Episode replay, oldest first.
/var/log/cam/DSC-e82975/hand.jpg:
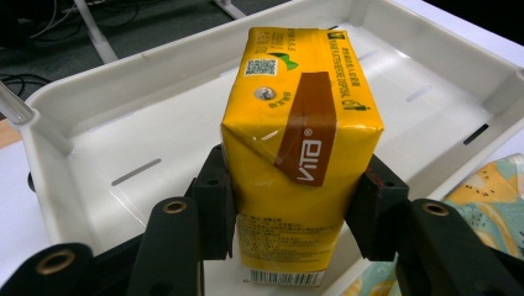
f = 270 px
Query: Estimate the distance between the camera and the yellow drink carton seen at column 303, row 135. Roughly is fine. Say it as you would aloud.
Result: seven centimetres
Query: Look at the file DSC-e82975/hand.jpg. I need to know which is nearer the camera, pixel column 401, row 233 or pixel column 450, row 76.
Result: pixel column 401, row 233
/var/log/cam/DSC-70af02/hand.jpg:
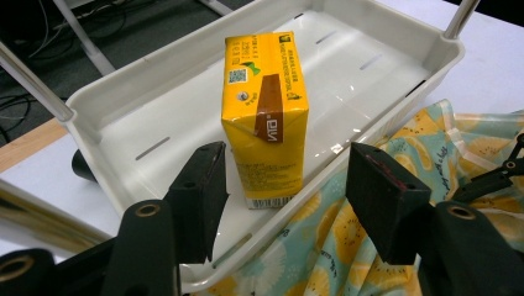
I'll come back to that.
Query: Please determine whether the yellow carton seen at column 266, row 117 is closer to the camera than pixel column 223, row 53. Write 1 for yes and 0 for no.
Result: 1
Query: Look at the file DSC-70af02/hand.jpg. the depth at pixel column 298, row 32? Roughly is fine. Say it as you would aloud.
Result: thirty-two centimetres
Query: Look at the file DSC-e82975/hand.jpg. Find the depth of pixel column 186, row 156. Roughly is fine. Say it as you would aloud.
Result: nineteen centimetres
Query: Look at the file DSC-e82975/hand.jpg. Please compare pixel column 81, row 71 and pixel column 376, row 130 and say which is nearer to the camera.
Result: pixel column 376, row 130
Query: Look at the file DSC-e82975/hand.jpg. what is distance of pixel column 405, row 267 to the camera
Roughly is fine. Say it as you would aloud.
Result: seven centimetres
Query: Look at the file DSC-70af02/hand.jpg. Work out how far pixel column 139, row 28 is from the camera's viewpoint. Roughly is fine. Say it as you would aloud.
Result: one hundred sixty-four centimetres
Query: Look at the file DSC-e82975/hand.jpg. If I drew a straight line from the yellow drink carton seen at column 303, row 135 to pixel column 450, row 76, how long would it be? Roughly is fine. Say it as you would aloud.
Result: twenty-four centimetres
